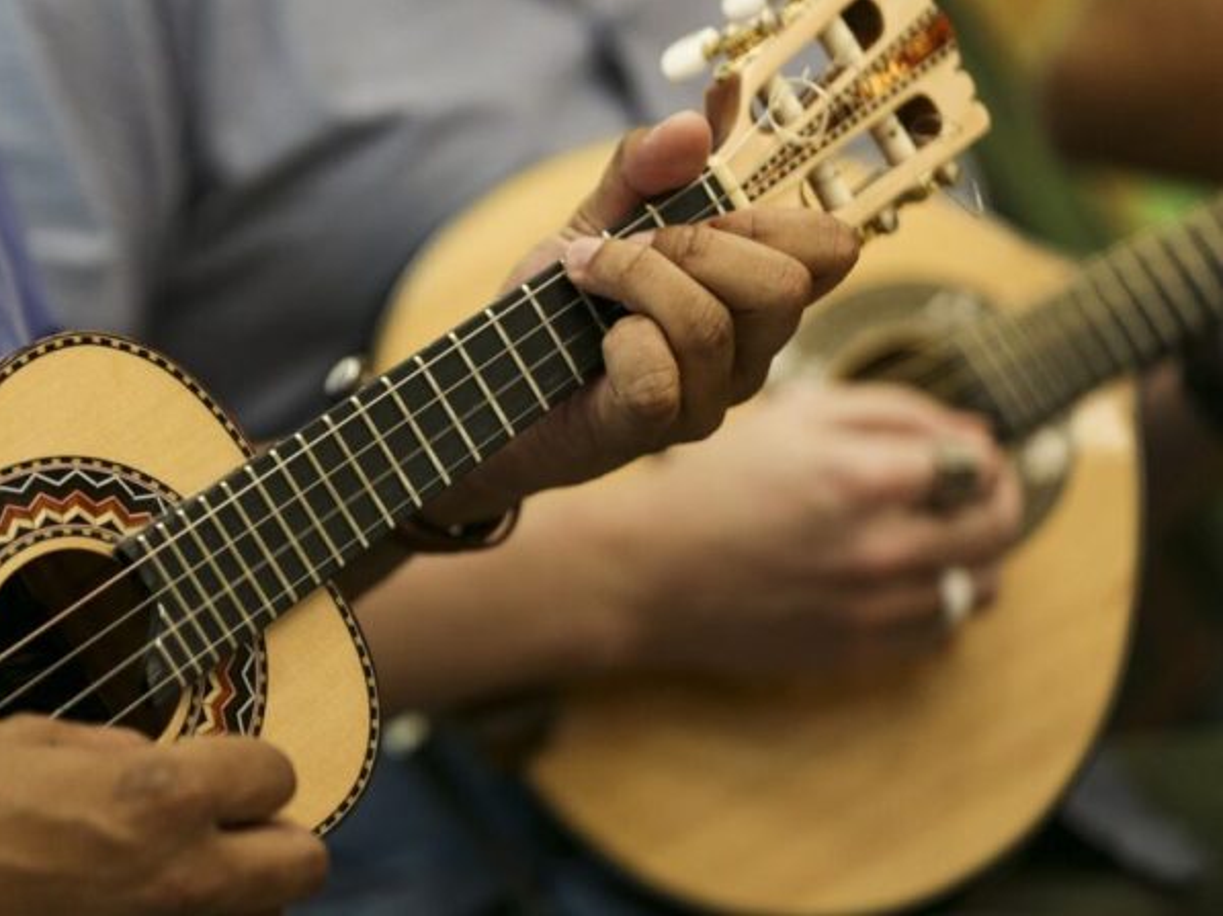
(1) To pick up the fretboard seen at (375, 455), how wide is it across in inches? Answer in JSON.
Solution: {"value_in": 1.6}
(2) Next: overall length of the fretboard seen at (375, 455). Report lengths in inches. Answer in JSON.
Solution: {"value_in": 8.7}
